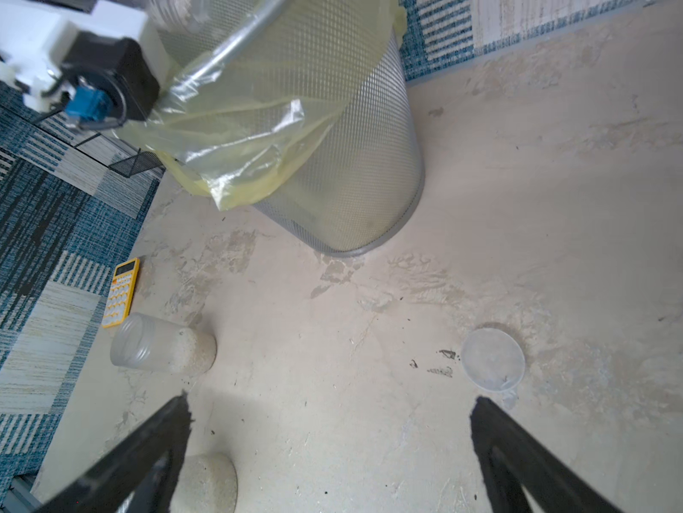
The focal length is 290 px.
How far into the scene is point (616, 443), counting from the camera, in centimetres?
23.6 cm

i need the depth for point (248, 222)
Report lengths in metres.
0.543 m

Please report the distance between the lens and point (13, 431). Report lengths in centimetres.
57.2 cm

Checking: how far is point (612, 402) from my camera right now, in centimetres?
24.5 cm

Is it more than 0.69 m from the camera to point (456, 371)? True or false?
False

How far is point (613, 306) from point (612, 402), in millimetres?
76 mm

